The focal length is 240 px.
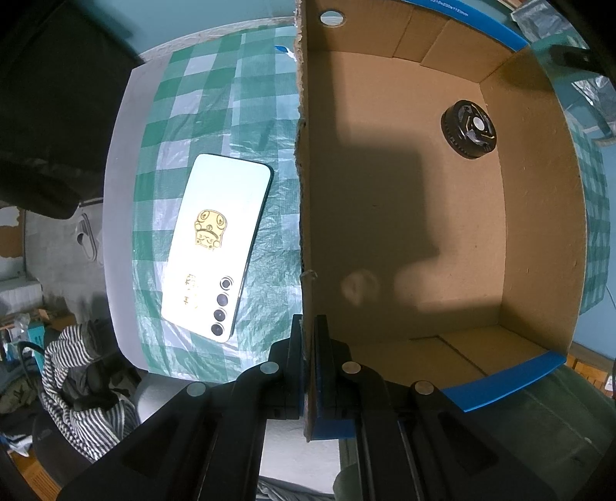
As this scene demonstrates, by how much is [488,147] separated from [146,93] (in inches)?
14.35

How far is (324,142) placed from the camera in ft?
0.588

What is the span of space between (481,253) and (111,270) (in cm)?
38.3

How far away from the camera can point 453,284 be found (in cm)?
19.0

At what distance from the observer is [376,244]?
187 mm

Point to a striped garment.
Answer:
[66,414]

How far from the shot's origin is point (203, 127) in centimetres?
17.9

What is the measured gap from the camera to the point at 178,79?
0.173 m

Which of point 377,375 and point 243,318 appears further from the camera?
point 243,318

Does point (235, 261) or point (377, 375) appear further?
point (235, 261)

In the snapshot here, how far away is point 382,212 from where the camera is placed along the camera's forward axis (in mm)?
185

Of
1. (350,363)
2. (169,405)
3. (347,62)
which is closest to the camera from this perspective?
(169,405)

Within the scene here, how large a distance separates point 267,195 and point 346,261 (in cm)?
8.3

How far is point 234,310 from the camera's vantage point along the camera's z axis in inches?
7.57

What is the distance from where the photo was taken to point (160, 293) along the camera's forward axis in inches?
7.61

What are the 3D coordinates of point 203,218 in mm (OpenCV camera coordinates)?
(-86, -35, 185)

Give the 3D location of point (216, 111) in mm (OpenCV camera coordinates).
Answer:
(-84, -138, 178)

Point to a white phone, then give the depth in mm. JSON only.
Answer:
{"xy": [218, 247], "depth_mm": 187}

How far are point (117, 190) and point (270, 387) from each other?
248mm
